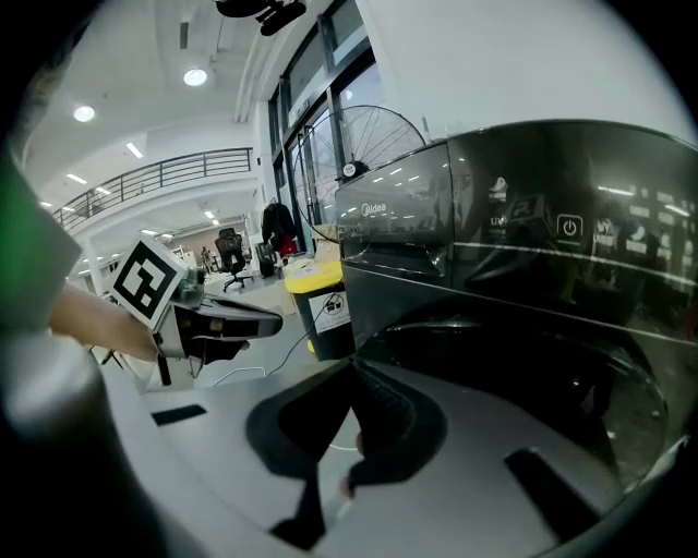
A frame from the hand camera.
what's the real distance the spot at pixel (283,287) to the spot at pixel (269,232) approximately 1.10 m
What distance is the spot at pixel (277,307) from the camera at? approximately 1.81 m
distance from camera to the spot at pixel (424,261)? approximately 0.16 m
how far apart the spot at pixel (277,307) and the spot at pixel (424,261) approximately 1.93 m
